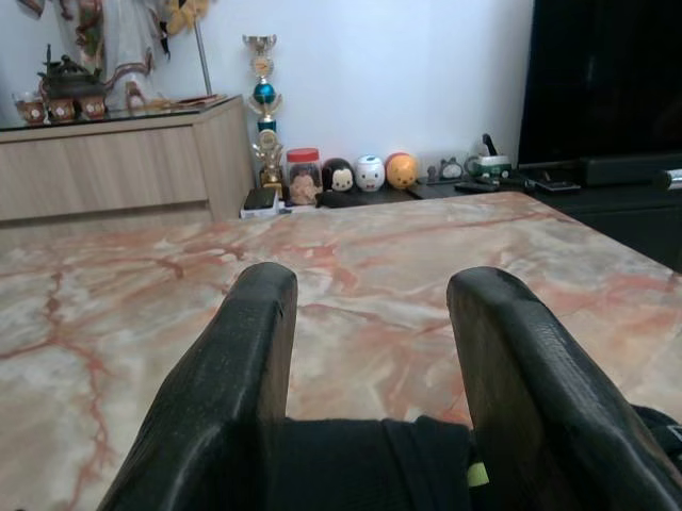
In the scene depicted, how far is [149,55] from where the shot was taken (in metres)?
1.080

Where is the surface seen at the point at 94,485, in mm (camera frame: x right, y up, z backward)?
(-157, -143, -270)

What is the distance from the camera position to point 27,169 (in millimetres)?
839

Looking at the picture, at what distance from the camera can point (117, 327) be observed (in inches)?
17.52

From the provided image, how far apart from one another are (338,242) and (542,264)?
0.267 meters

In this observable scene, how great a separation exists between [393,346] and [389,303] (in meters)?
0.075

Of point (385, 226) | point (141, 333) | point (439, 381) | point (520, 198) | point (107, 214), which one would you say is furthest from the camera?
point (107, 214)

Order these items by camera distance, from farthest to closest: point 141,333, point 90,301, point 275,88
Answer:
point 275,88 > point 90,301 > point 141,333

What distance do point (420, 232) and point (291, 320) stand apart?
546 millimetres

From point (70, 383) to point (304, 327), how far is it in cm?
20.4

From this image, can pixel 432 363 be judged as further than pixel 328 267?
No

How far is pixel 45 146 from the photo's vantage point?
82.3cm

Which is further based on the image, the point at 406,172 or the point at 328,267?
the point at 406,172

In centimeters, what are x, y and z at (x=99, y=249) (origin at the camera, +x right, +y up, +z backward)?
(-37.9, 1.2, -66.5)

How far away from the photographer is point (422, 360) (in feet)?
1.179

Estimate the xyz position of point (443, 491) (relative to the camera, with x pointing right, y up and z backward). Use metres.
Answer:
(0.033, -0.077, -0.143)

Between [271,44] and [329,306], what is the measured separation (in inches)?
42.87

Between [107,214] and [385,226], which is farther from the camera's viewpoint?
[107,214]

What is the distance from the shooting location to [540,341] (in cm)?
6.9

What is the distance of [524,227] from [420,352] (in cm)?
33.9

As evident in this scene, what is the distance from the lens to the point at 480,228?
0.626m

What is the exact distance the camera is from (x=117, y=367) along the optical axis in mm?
381

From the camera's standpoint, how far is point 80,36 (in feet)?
3.290
